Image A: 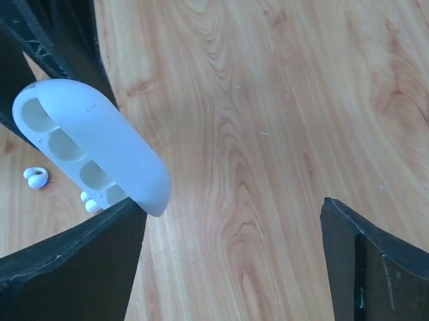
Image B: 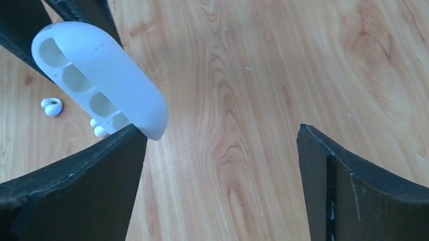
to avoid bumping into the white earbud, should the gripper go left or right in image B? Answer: Right
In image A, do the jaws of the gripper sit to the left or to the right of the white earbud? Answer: Right
